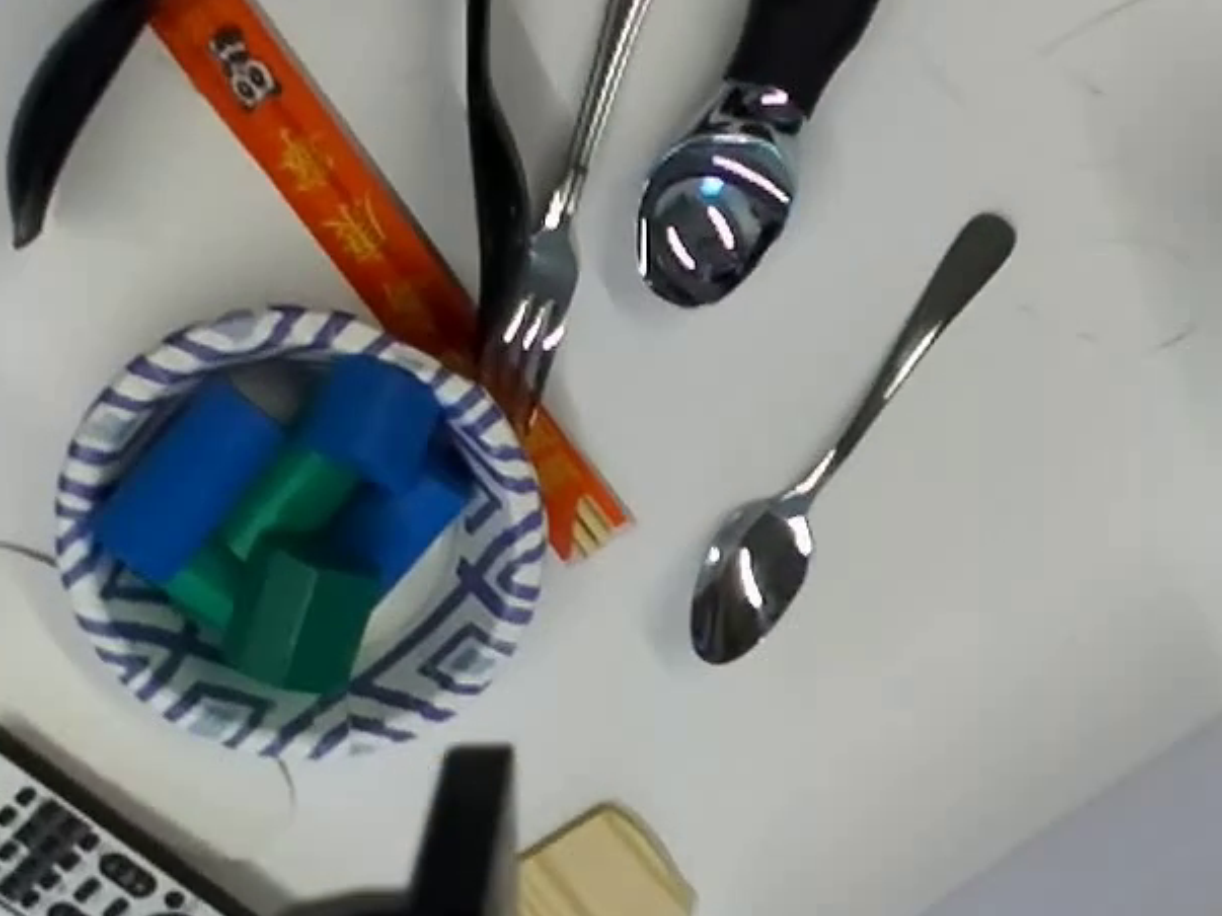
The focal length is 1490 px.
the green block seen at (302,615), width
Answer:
Approximately 38 mm
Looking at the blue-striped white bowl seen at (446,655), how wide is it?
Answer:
Approximately 149 mm
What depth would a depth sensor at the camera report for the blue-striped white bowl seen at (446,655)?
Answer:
Approximately 500 mm
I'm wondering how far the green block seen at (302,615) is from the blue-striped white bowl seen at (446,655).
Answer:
Approximately 62 mm
